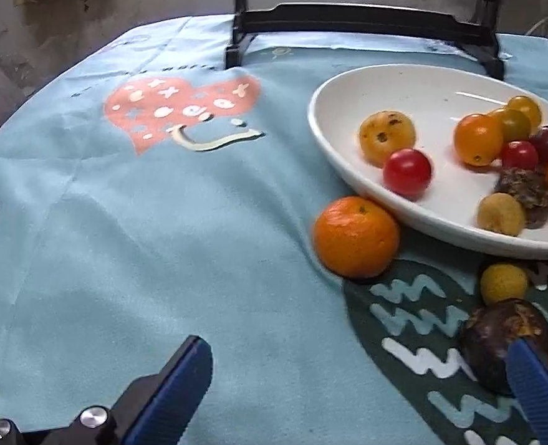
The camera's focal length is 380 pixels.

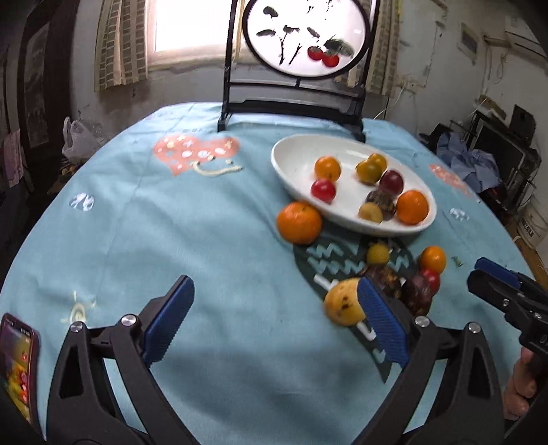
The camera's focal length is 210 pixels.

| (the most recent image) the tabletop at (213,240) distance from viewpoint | 202 millimetres |
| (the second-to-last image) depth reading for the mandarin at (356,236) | 179 millimetres |
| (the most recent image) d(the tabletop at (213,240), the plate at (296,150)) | 212 millimetres |
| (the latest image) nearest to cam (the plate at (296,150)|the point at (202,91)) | the plate at (296,150) |
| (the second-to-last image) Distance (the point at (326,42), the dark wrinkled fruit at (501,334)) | 469 millimetres |
